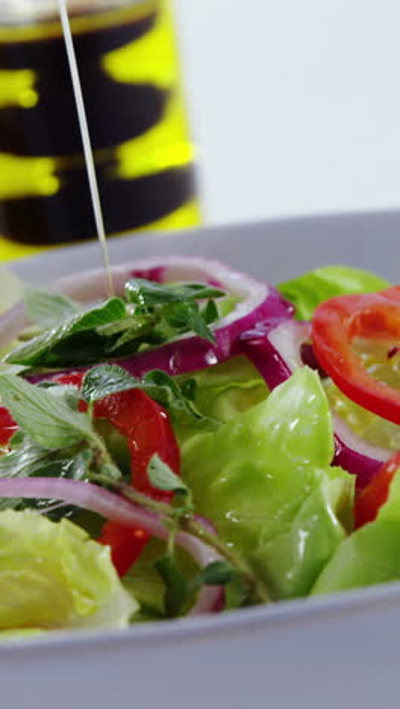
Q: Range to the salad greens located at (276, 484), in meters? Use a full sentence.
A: The salad greens located at (276, 484) is at a depth of 0.491 m.
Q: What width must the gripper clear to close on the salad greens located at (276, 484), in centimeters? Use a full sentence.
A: For the salad greens located at (276, 484), the width is 4.6 cm.
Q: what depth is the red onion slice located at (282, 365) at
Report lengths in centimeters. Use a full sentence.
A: From where the picture was taken, the red onion slice located at (282, 365) is about 52.5 cm away.
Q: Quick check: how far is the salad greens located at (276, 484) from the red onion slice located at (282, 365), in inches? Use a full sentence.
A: Going straight from the salad greens located at (276, 484) to the red onion slice located at (282, 365) covers 1.7 in.
